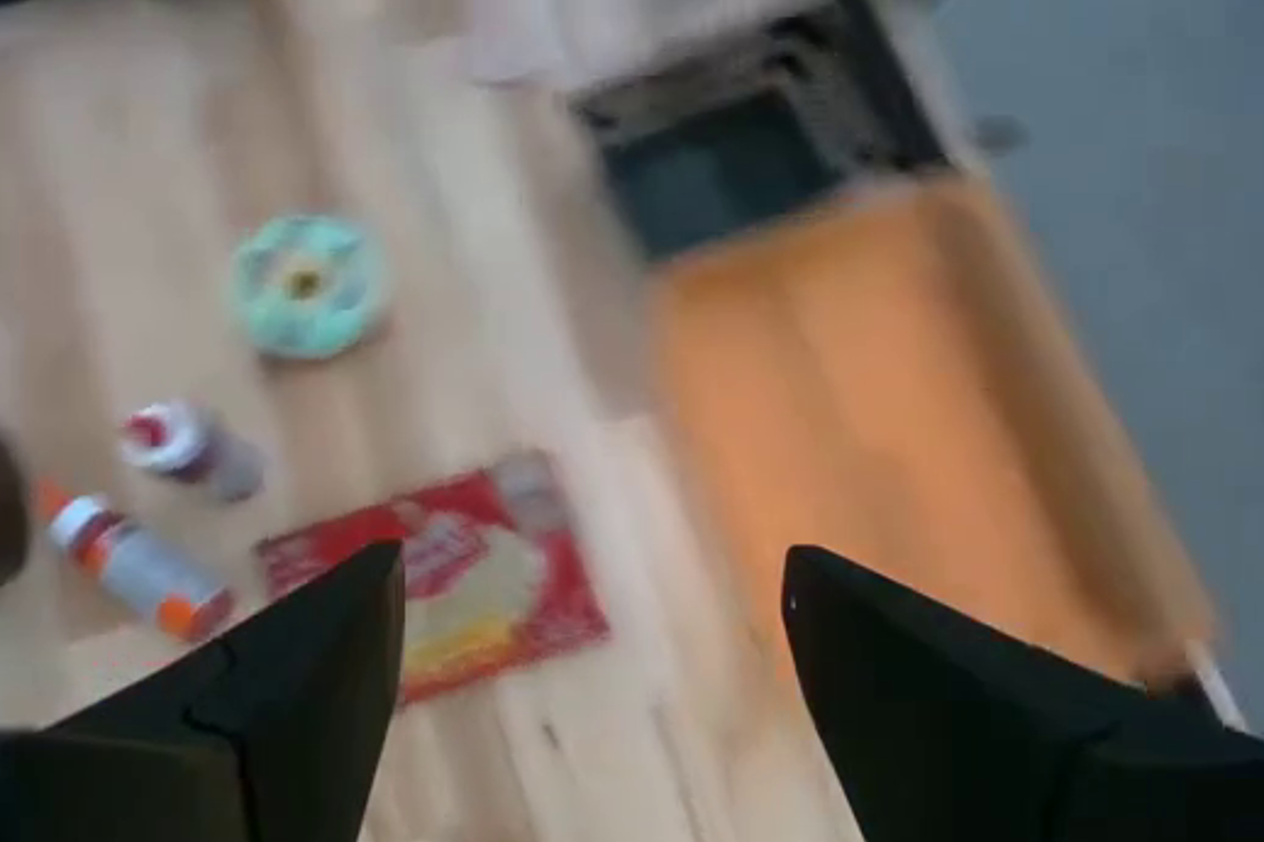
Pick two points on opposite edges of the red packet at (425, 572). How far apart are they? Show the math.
Real span ≈ 10.3 cm
Edges: (401, 497), (463, 687)
Span in pixels = √((463 − 401)² + (687 − 497)²) = 200 px
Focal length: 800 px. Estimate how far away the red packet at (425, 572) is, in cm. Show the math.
Depth = focal length × real span / span in pixels = 800 × 10.3 / 200 = 41.2 cm
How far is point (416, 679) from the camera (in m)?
0.400
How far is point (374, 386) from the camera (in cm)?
44.9
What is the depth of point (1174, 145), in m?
1.417
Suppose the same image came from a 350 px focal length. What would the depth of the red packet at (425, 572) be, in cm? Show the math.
Depth = focal length × real span / span in pixels = 350 × 10.3 / 200 = 18.0 cm
